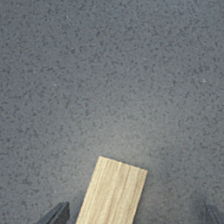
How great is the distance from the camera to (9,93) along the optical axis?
21.5 centimetres

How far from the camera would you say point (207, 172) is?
164 millimetres

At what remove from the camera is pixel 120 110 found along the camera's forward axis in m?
0.193

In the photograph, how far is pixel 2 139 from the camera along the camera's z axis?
203 millimetres

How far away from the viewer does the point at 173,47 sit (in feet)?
0.664

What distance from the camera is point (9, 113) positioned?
0.687ft

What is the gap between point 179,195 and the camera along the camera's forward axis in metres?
0.163

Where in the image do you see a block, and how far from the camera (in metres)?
(112, 198), 0.152 metres
